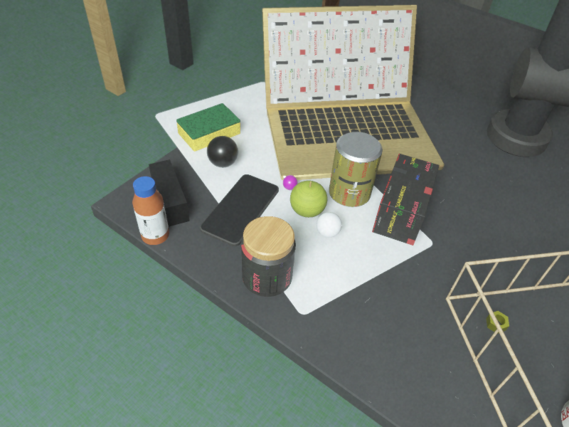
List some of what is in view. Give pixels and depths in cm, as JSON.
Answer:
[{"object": "nut", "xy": [501, 319], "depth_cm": 68.9}, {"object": "jar", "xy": [267, 255], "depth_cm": 62.8}]

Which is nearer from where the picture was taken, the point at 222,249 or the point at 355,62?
the point at 222,249

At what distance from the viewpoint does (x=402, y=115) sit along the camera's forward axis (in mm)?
995

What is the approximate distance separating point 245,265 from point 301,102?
455mm

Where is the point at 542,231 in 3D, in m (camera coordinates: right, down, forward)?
(0.434, 0.031, 0.816)

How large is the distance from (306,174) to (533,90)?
42.8 centimetres

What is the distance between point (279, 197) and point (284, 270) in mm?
207

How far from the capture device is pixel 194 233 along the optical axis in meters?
0.774

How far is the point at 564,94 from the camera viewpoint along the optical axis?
84.8cm

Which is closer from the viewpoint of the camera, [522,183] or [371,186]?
[371,186]

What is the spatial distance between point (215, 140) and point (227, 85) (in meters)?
1.521

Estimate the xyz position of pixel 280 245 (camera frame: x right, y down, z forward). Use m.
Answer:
(-0.005, 0.042, 0.637)

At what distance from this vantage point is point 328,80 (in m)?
0.988

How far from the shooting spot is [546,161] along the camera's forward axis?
941 mm

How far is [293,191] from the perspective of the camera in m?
0.787

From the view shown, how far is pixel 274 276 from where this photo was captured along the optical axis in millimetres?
659

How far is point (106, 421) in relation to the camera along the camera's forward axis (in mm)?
1235
